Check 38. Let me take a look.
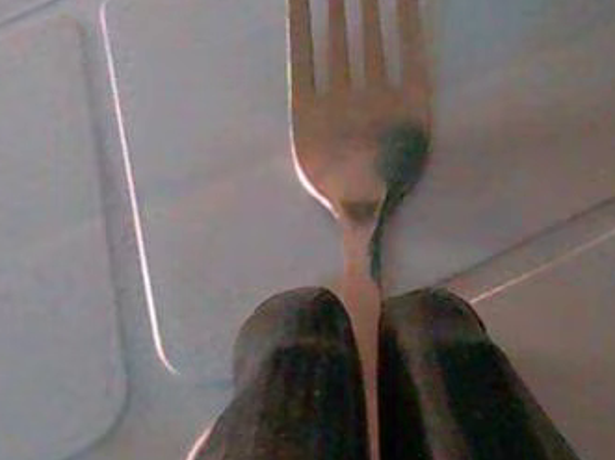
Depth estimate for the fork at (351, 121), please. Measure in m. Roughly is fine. Looks like 0.13 m.
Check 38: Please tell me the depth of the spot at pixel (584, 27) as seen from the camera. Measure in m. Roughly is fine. Looks like 0.13 m.
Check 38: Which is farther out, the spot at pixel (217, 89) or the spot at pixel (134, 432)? The spot at pixel (217, 89) is the farther one.
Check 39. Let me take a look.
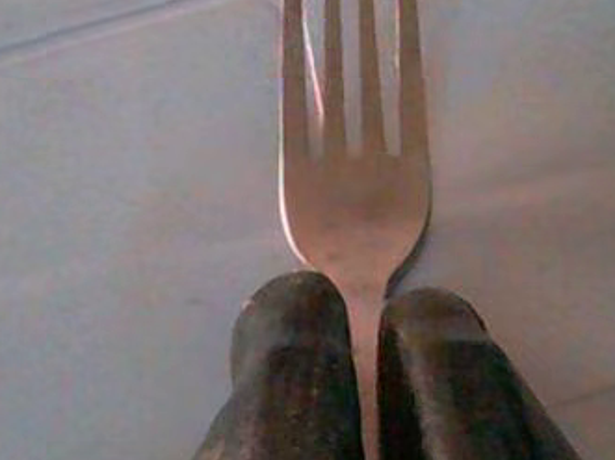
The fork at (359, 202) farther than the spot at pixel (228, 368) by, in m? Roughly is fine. Close to 0.02 m.
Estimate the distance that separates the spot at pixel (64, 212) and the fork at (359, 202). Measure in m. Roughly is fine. Around 0.05 m, point to point.
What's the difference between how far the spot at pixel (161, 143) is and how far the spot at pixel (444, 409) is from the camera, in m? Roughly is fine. The spot at pixel (161, 143) sits 0.06 m further back.
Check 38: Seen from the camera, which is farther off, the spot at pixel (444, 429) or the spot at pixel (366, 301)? The spot at pixel (366, 301) sits farther back.
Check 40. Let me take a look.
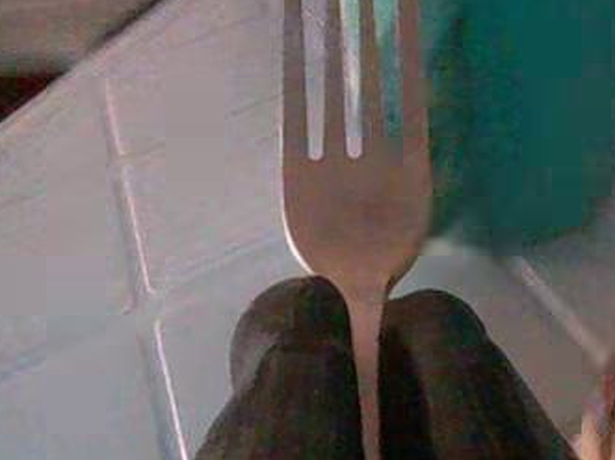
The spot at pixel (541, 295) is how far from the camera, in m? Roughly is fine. 0.20 m or so.
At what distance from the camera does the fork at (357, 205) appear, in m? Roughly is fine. About 0.11 m from the camera.
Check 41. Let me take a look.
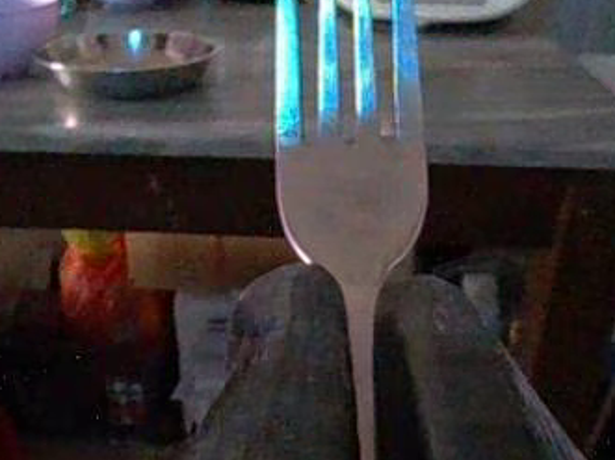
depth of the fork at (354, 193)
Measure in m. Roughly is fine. Around 0.11 m.
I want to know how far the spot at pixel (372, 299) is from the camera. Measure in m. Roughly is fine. Maybe 0.10 m.
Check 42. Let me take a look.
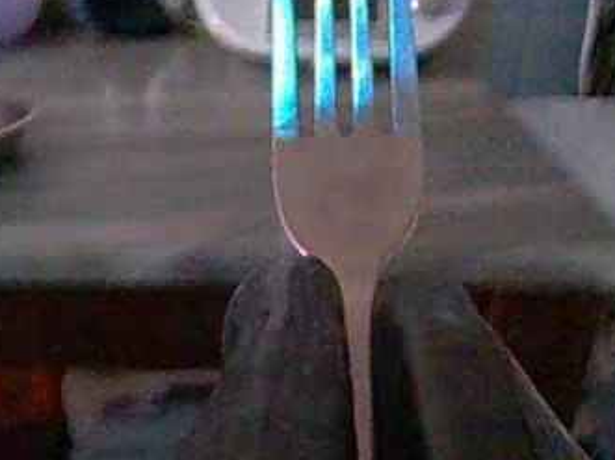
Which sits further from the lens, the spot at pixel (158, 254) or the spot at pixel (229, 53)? Probably the spot at pixel (229, 53).
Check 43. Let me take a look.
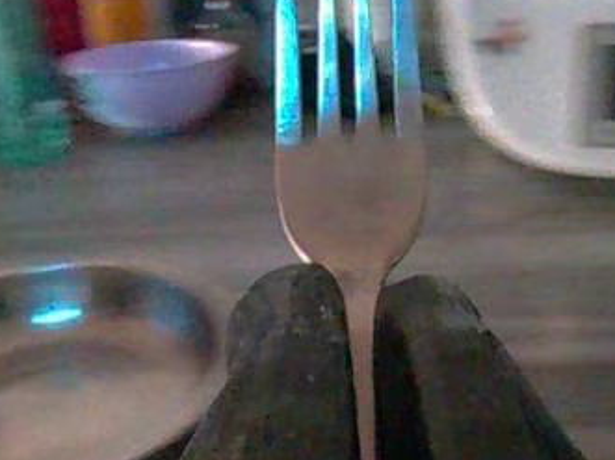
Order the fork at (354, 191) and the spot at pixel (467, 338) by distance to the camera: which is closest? the spot at pixel (467, 338)
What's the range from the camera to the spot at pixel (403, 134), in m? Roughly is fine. Close to 0.11 m.
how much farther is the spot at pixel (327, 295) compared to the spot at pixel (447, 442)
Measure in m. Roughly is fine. Around 0.02 m deeper.
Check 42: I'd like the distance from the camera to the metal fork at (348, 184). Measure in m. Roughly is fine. I'd say 0.11 m.
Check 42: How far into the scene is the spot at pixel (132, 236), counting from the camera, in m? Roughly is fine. It's roughly 0.37 m from the lens.
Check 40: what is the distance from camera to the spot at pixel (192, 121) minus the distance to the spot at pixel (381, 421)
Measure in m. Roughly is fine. That's about 0.23 m.
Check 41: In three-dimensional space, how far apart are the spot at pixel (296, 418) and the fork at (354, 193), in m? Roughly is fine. About 0.05 m, straight-line.
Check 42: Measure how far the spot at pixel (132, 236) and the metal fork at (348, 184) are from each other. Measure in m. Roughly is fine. That's roughly 0.27 m.
